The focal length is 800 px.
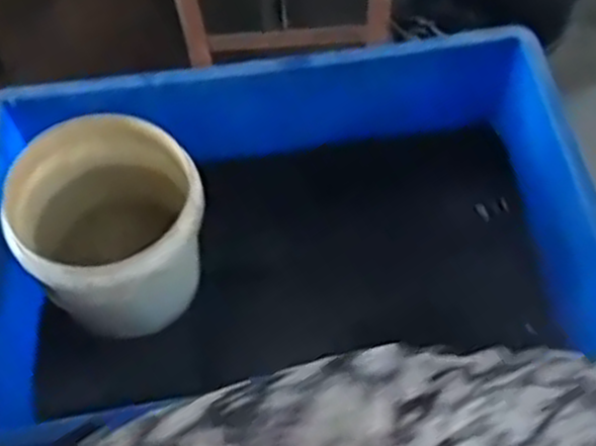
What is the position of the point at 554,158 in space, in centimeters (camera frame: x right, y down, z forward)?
(22.4, -5.7, 70.8)

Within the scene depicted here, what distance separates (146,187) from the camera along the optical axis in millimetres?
738

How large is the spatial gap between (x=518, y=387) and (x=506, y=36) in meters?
0.55

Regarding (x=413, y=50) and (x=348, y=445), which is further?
(x=413, y=50)

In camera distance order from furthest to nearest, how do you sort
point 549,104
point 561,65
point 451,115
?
1. point 561,65
2. point 451,115
3. point 549,104

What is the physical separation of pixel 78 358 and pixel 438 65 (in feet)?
1.44

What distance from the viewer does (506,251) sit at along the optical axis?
0.78m

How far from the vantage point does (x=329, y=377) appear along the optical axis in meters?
0.32

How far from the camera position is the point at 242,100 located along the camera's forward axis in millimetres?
761

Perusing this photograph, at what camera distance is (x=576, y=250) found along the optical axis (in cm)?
66.6

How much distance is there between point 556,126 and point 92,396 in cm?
48.8

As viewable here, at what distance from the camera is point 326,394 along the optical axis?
315mm

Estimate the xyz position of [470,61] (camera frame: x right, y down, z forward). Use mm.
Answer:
(161, -152, 756)

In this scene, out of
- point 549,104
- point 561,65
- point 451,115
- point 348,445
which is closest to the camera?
point 348,445

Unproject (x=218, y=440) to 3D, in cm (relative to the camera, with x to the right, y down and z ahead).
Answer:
(-3.3, 8.9, 32.9)

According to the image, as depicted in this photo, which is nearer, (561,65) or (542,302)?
(542,302)

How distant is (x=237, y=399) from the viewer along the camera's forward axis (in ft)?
1.11

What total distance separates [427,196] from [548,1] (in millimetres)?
1171

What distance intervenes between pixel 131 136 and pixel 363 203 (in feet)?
0.72

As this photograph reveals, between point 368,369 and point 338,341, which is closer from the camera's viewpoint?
point 368,369

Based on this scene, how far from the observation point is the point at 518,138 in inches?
31.00

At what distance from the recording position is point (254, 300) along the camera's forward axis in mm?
754

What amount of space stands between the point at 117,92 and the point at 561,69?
4.276ft
